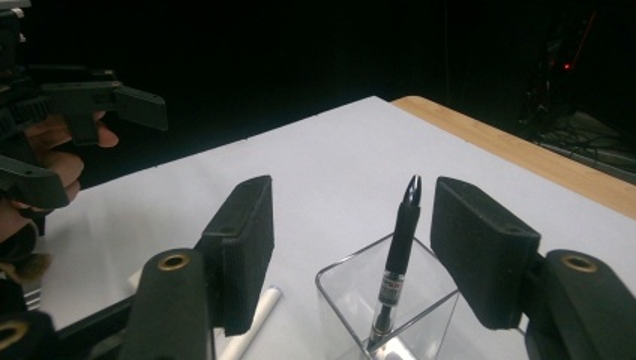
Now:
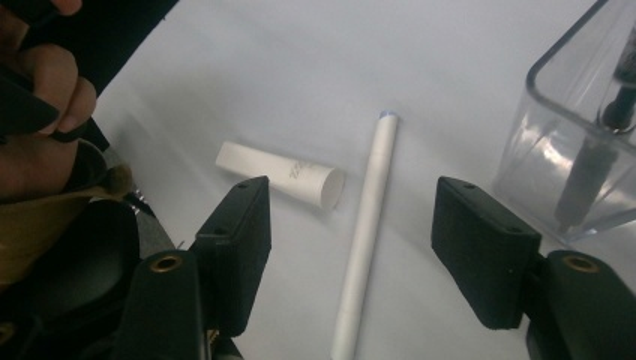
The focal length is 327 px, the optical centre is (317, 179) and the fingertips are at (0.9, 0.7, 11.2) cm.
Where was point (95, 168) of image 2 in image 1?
[20, 248]
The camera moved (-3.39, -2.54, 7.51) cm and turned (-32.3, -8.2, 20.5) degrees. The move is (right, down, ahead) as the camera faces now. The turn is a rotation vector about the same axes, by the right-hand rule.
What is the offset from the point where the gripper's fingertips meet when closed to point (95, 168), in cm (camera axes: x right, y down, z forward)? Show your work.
Same point in image 1: (20, 248)
Lens distortion: small
Corrected for the turn = (20, 248) rotated by (32.3, 8.2, -20.5) degrees = (109, 146)
Parallax in y = 146 - 168 = -22 px
Pixels from centre = 146 - 179 = -33 px
Depth = (focal length * move down - pixels from centre * move ahead) / parallax = (327 * (-2.54) - (-33) * 7.51) / (-22) = (-830.58 - (-247.83)) / (-22) = -582.75 / (-22) = 26.5 cm
Right of the camera ≈ -18.2 cm
Down from the camera ≈ -0.9 cm
From the fingertips = (right, down, depth) - fingertips = (-18.2, -0.9, 26.5) - (0.9, 0.7, 11.2) = (-19.1, -1.6, 15.3) cm
Between the fingers? no
